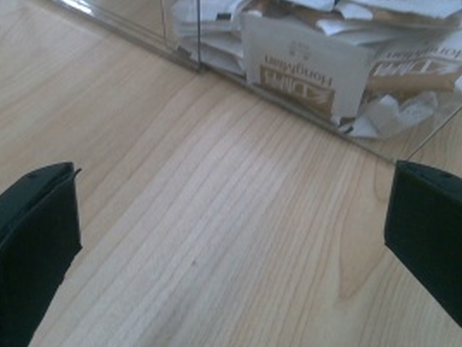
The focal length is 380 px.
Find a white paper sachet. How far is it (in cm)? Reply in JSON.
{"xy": [305, 66], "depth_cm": 19.0}
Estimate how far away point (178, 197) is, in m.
0.196
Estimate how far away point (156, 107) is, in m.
0.229
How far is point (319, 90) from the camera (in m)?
0.196
